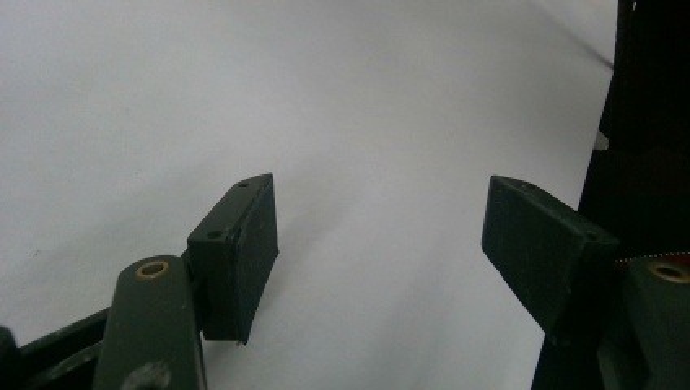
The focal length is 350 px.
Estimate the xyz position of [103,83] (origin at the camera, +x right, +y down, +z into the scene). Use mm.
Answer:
(-97, -45, 141)

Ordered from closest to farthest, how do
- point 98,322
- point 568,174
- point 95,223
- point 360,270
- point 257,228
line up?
point 98,322 < point 257,228 < point 95,223 < point 360,270 < point 568,174

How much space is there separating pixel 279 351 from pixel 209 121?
99 millimetres

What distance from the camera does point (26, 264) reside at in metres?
0.109

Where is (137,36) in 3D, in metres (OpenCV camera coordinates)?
(-0.092, -0.070, 0.155)

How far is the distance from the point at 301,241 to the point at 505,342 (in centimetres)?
11.0

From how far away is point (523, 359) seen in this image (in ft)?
0.550

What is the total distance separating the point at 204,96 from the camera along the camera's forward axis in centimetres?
15.6

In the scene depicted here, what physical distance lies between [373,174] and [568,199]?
14.5 centimetres

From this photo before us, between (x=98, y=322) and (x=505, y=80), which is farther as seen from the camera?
(x=505, y=80)

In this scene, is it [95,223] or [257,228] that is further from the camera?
[95,223]

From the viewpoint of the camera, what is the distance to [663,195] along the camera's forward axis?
277 millimetres

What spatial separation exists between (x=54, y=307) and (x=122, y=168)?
0.051 m

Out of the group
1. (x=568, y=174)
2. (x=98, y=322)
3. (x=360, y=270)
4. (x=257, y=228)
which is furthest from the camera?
(x=568, y=174)

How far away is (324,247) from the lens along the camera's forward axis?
15.1cm

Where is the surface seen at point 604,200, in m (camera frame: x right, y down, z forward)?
(0.197, 0.004, 0.266)

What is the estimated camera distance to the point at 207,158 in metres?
0.146

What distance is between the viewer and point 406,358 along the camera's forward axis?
146 mm

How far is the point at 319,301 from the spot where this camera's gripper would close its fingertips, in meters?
0.054

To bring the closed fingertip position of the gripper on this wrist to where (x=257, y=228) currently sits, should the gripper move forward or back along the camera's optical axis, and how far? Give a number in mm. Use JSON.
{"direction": "back", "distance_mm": 25}

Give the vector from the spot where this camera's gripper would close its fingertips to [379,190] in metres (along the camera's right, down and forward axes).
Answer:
(0.007, -0.004, 0.062)

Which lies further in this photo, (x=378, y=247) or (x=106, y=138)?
(x=378, y=247)

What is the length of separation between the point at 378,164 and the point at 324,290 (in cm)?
7.0

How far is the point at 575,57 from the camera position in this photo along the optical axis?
316 mm

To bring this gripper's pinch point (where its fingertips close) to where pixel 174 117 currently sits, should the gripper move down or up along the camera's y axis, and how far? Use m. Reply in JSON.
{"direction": "up", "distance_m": 0.034}

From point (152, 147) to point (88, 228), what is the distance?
0.038 meters

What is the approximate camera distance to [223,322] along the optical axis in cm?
7.4
